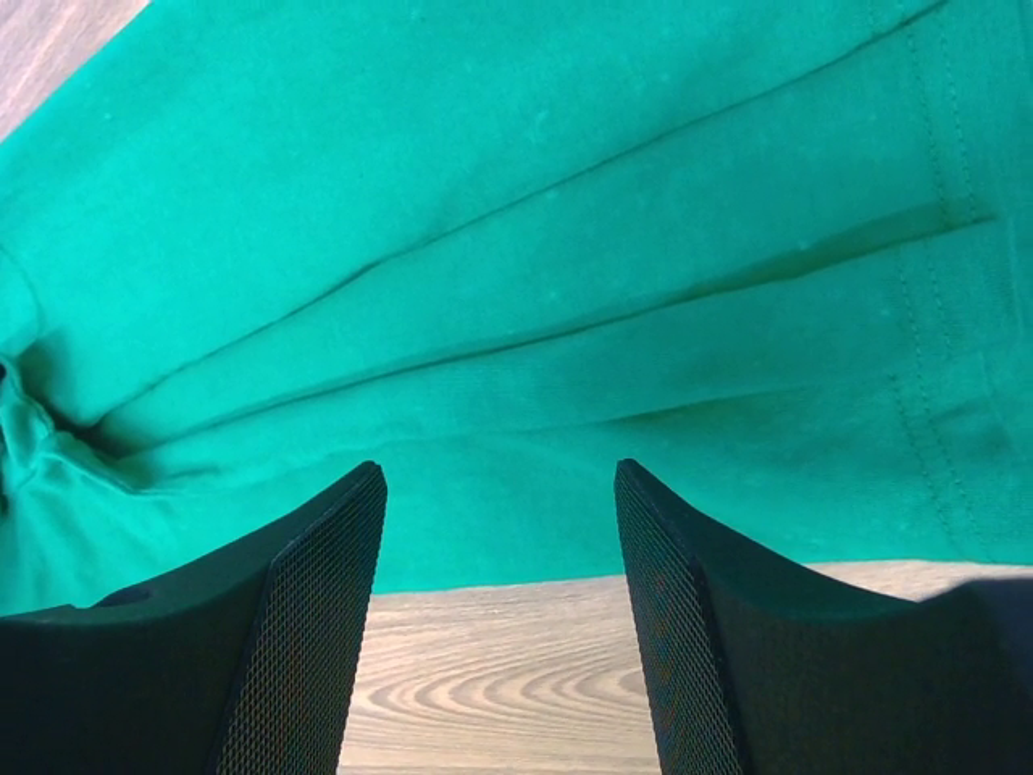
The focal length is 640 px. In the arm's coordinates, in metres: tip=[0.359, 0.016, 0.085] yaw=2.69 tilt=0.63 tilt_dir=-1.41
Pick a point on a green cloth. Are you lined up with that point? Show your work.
Green cloth: pixel (493, 249)
Spot straight below the gripper: (578, 387)
Offset right in the picture ≈ -0.029 m
Offset up in the picture ≈ 0.041 m
Picture right, in the arm's axes = (cos(yaw), sin(yaw)) = (cos(2.69), sin(2.69)) = (-0.900, 0.436)
Picture up, in the arm's axes = (-sin(yaw), cos(yaw)) = (-0.436, -0.900)
Move = offset right · picture right + offset up · picture up = -0.029 · (-0.900, 0.436) + 0.041 · (-0.436, -0.900) = (0.008, -0.050) m
New position = tip + move = (0.359, 0.016) + (0.008, -0.050) = (0.367, -0.034) m
Distance to move = √(0.008² + (-0.050)²) = 0.051 m
Lined up (within 0.02 m)? 0.051 ≥ 0.02, so no
